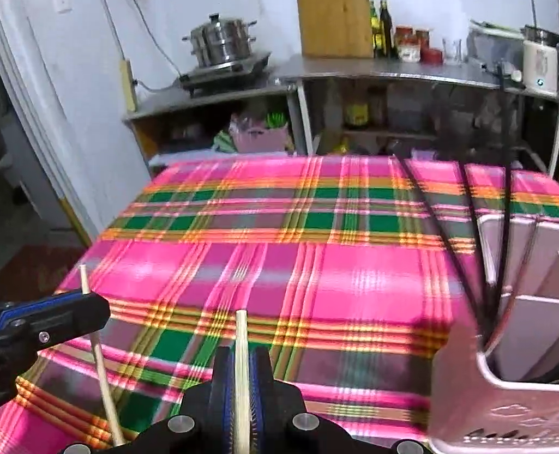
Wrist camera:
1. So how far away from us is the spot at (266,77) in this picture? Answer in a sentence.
Relative to the camera, the spot at (266,77) sits at a depth of 1225 millimetres.
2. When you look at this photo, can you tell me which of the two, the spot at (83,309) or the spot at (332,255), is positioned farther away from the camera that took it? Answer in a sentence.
Comparing how far the spot at (83,309) and the spot at (332,255) are from the camera, the farther is the spot at (332,255).
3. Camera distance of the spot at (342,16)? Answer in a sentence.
Judging by eye, the spot at (342,16) is 1238 millimetres from the camera.
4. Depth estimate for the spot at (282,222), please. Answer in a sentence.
Judging by eye, the spot at (282,222) is 435 millimetres from the camera.
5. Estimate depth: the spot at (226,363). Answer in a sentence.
The z-distance from the camera to the spot at (226,363) is 102 millimetres.
